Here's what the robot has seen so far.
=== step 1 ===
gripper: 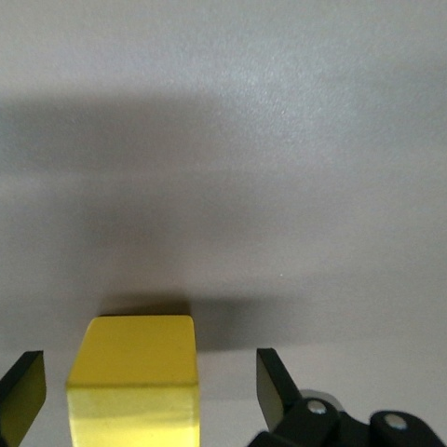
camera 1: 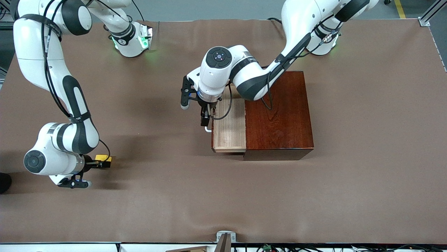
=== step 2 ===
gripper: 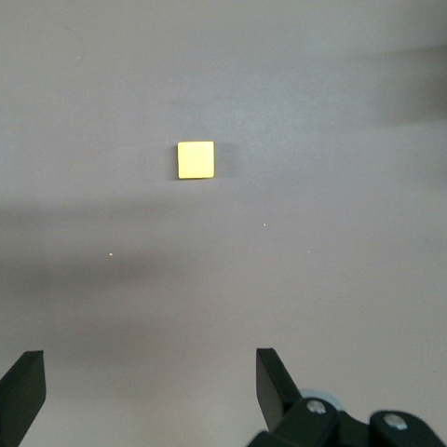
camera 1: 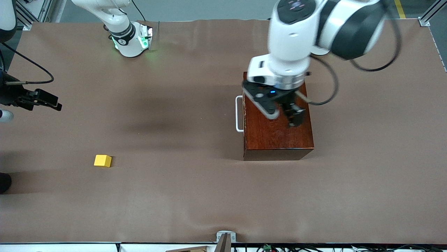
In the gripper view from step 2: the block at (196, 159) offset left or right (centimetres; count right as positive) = +4.5
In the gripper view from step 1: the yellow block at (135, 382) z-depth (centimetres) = 13.1
